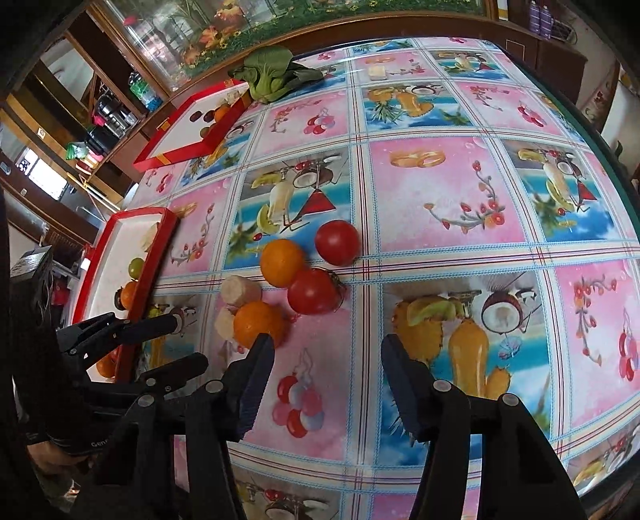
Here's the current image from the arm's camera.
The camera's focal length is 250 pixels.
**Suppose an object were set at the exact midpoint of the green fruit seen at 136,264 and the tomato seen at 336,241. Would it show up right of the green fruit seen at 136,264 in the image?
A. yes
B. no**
A

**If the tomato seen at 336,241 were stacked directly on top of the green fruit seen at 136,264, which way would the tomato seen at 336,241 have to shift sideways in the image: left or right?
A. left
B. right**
A

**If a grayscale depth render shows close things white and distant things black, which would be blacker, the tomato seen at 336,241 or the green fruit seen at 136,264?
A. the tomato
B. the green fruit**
B

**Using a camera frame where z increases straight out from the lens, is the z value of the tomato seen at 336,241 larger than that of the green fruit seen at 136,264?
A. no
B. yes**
A

